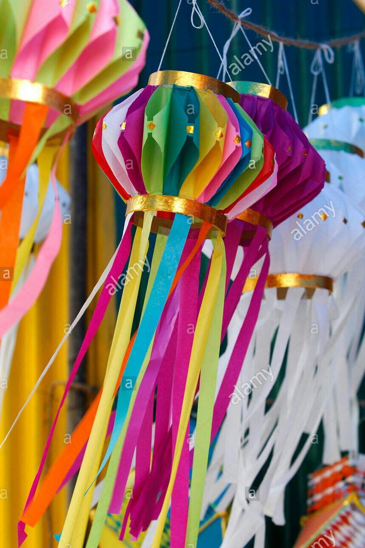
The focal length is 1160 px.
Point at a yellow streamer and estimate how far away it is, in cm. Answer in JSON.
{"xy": [108, 384], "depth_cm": 140.0}
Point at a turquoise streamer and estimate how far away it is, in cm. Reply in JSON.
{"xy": [150, 320], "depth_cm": 143.8}
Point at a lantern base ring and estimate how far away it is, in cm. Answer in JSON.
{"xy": [177, 208], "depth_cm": 145.2}
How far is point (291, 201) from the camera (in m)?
1.644
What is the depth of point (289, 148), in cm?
158.4
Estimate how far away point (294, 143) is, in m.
1.606
